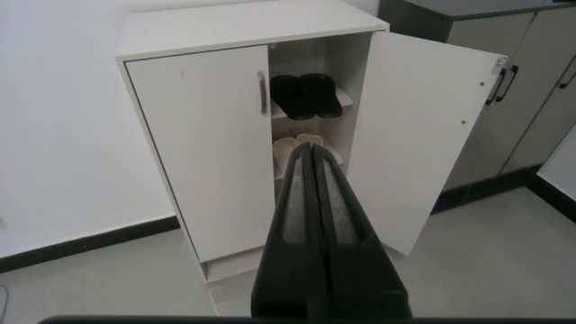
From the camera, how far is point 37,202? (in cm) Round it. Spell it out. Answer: Seventy-six centimetres.
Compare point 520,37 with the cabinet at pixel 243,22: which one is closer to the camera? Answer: The cabinet at pixel 243,22.
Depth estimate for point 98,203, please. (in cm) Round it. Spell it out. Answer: Eighty-two centimetres.
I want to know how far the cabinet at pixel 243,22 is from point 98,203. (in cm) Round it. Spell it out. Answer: Sixty-five centimetres.
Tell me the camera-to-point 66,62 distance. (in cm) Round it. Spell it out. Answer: Fifty-nine centimetres.
